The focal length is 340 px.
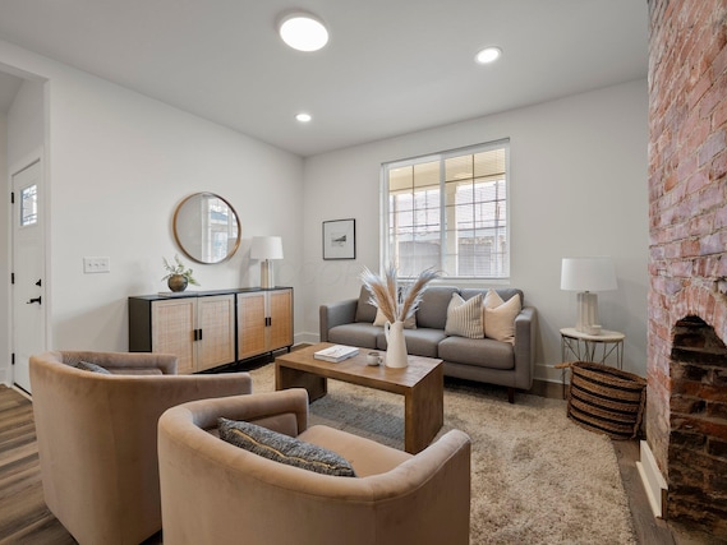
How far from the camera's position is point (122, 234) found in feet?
9.39

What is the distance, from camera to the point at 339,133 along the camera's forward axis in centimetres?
394

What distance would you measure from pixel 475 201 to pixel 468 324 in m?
1.42

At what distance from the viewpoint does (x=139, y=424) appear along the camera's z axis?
4.04ft

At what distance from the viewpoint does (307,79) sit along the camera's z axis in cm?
278

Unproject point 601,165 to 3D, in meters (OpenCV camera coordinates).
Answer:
(2.09, -0.95, 3.01)

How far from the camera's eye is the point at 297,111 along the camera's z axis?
132 inches

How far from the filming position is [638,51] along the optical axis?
8.21 ft

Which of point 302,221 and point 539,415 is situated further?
point 302,221

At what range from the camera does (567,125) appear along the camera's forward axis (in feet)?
10.3

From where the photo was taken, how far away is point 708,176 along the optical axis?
1185mm

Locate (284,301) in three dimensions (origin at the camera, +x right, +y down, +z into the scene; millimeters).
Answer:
(-943, 346, 3958)

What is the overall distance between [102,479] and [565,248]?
358cm

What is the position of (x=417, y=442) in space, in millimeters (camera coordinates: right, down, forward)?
(305, 969, 1923)

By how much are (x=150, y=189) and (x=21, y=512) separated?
2.46 m

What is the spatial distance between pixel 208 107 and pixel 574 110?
345cm

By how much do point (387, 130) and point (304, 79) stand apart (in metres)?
1.35

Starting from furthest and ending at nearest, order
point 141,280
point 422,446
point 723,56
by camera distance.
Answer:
point 141,280 > point 422,446 > point 723,56

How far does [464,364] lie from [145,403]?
91.8 inches

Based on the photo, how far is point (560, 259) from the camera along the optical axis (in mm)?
3179

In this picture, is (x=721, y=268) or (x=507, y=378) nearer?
(x=721, y=268)

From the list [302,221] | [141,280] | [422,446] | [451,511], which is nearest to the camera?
[451,511]

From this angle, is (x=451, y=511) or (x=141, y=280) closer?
(x=451, y=511)
